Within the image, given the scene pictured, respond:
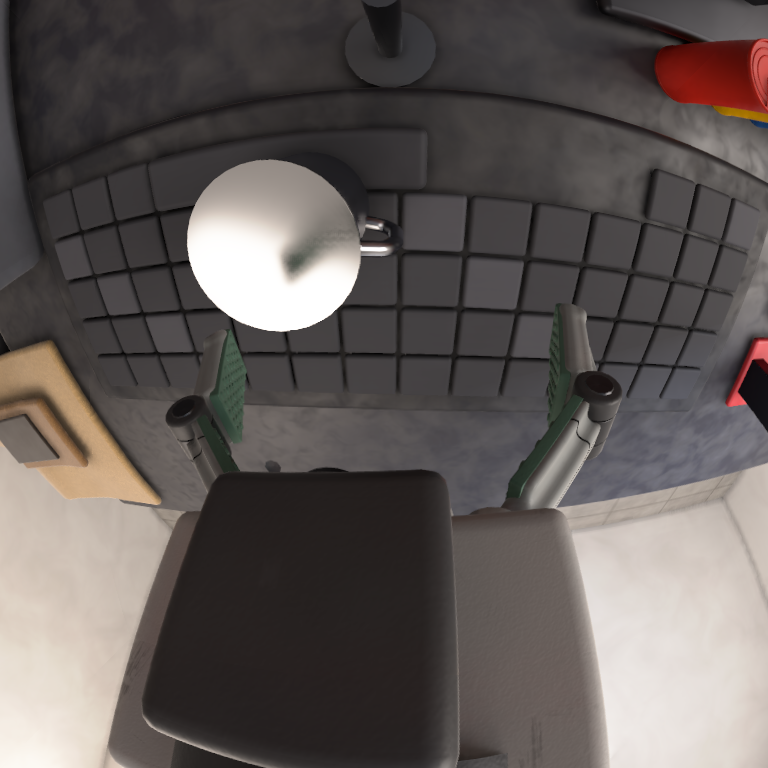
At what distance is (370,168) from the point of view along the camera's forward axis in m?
0.243

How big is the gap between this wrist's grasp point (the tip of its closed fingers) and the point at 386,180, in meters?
0.158

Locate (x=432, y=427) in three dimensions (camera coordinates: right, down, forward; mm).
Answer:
(59, 53, 454)

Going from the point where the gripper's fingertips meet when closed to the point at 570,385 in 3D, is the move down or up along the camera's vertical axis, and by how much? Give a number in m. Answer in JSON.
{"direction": "down", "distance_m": 0.021}

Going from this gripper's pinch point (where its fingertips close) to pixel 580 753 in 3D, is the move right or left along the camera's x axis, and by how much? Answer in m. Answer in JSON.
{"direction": "right", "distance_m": 0.023}

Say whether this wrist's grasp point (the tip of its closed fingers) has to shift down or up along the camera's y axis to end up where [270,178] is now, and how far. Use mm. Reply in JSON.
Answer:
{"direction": "up", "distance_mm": 79}

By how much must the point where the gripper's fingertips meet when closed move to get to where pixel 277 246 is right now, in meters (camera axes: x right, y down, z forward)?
(-0.058, -0.051, 0.023)

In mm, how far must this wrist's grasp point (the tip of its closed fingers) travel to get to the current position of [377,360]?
201

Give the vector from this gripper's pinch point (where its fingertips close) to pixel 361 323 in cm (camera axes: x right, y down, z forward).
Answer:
(-2.3, -3.4, 17.6)

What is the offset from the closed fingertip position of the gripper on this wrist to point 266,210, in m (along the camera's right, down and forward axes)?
(-0.061, -0.067, 0.011)

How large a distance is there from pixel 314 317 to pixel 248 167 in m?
0.090

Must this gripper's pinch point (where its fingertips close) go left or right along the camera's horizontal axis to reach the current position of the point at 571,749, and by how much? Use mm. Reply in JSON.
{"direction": "right", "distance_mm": 21}

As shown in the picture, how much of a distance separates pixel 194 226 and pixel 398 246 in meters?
0.119

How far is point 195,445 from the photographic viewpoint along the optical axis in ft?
0.359

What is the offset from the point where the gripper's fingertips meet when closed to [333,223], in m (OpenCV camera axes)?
(-0.027, -0.059, 0.015)

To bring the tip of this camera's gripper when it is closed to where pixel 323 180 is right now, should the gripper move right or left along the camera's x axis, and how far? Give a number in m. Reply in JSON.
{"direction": "left", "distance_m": 0.031}

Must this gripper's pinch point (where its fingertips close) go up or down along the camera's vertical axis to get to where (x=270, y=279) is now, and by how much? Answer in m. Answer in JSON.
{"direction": "up", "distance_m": 0.037}

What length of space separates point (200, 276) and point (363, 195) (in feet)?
0.398

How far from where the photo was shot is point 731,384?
0.383 m

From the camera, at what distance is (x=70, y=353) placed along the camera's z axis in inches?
16.02
